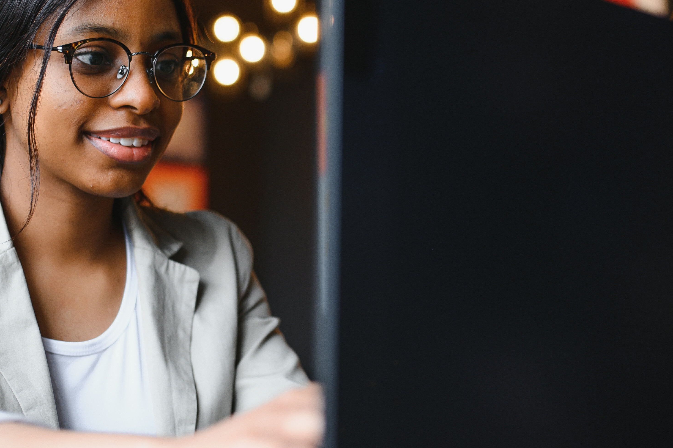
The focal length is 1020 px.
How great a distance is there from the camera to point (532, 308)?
1.69 ft

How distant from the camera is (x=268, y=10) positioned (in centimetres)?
724

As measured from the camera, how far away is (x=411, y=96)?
0.46 meters

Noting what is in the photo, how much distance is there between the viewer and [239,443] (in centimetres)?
55

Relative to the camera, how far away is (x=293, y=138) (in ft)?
26.5

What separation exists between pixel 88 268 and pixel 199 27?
35 centimetres

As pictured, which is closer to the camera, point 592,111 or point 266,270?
point 592,111

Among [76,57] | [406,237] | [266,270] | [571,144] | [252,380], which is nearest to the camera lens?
[406,237]

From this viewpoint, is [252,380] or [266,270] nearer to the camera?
[252,380]

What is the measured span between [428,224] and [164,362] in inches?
29.1

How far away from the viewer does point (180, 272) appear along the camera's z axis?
1231mm

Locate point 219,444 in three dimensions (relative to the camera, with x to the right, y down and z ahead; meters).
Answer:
(-0.07, 0.12, 0.57)

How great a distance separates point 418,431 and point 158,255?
82cm

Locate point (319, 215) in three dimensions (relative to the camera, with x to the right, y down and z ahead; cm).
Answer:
(-1, 0, 43)

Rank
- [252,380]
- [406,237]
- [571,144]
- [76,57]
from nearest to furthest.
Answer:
[406,237] < [571,144] < [76,57] < [252,380]

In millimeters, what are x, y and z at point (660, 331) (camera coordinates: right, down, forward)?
(179, 60, 578)

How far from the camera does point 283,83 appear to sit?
8.13m

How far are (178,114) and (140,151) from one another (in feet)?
0.28

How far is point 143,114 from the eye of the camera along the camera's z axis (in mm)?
1069

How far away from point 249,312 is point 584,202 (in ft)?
2.64

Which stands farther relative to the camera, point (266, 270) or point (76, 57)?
point (266, 270)

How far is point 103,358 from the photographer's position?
1157mm

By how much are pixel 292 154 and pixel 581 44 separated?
7.54 metres
